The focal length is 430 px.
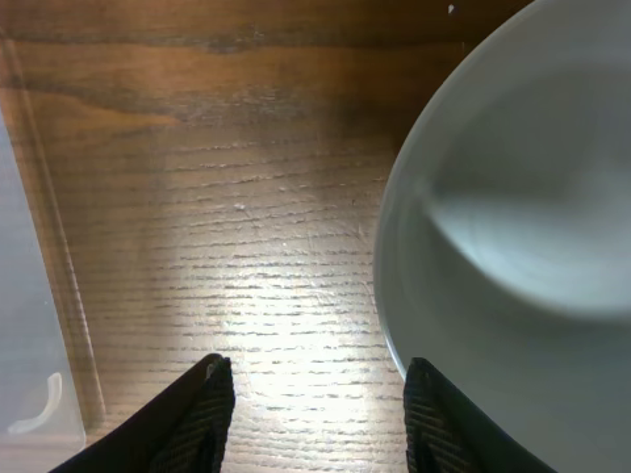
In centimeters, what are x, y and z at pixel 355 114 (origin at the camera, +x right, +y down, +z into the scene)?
(1.2, -3.7, 13.0)

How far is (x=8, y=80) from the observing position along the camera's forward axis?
0.138 meters

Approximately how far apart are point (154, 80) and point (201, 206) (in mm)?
42

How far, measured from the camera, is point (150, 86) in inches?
5.27

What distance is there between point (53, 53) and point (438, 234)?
13.6 centimetres

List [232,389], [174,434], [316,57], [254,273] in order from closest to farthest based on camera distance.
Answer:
[174,434] < [232,389] < [316,57] < [254,273]

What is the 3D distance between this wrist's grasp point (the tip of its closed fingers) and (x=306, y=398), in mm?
73

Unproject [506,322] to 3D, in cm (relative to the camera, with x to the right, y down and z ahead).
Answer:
(6.4, 2.9, 14.2)

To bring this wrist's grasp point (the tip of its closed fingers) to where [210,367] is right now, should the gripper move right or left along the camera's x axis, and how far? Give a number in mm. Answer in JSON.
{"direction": "left", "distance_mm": 19}

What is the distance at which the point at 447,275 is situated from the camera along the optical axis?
140 millimetres

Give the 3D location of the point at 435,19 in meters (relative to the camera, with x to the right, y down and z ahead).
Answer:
(0.034, -0.061, 0.120)

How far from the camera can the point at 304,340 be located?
15.5cm

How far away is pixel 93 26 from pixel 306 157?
0.077 m

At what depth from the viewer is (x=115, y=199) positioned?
5.77 inches

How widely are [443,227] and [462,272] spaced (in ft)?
0.054

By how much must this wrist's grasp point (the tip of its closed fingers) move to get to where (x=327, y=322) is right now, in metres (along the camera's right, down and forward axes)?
(0.005, -0.004, 0.057)

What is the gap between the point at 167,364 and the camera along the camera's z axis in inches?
6.48

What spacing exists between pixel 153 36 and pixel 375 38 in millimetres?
67

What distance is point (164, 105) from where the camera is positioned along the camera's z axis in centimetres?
13.5

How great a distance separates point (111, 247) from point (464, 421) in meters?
0.132

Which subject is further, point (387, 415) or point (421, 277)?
point (387, 415)

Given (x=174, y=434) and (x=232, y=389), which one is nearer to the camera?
(x=174, y=434)

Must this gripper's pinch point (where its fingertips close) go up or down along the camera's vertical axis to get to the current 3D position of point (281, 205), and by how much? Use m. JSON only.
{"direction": "up", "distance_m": 0.045}

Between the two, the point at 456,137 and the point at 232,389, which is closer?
the point at 232,389

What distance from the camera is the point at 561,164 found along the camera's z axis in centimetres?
12.6

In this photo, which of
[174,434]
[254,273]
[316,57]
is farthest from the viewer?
[254,273]

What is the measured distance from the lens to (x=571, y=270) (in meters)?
0.135
